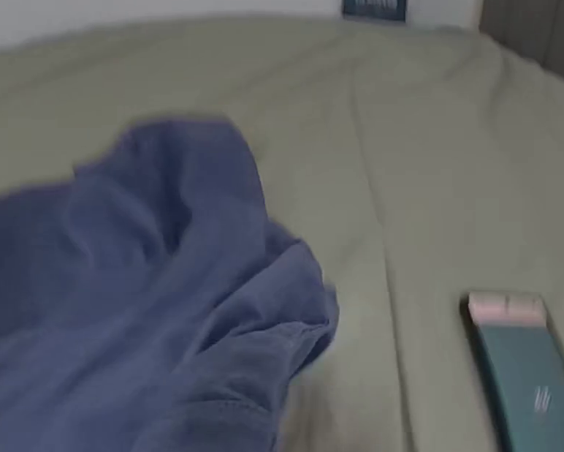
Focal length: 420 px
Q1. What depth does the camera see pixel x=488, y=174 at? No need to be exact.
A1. about 0.42 m

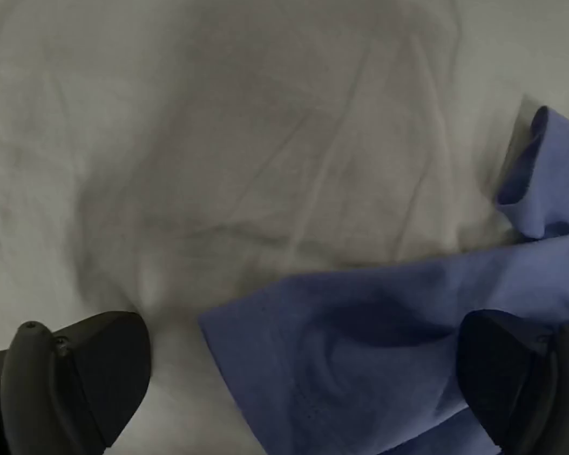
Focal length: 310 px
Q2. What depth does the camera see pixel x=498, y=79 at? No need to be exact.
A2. about 0.10 m

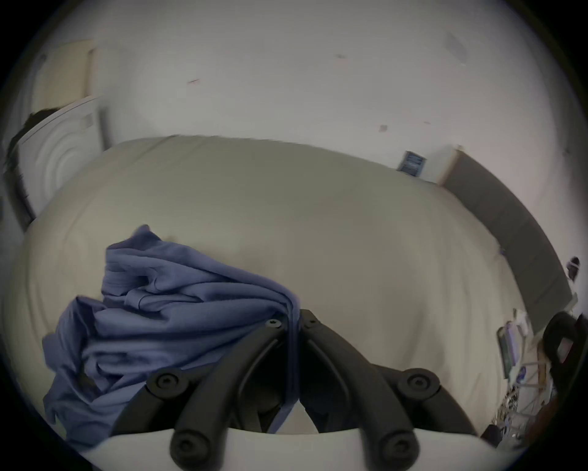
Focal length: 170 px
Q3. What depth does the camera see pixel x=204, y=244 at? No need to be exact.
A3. about 0.25 m

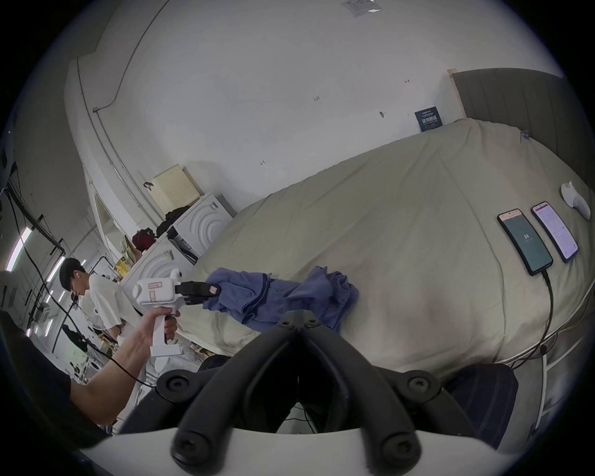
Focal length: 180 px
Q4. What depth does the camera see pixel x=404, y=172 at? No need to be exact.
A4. about 0.54 m

